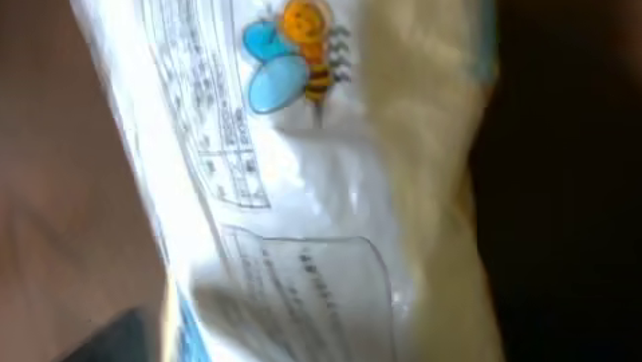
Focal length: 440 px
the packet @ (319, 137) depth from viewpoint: 6 centimetres
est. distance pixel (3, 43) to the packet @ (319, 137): 29 centimetres
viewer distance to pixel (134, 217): 18 centimetres
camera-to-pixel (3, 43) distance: 26 centimetres
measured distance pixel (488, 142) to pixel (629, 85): 3 centimetres
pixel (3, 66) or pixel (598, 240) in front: Pixel (598, 240)
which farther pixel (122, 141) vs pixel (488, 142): Pixel (122, 141)
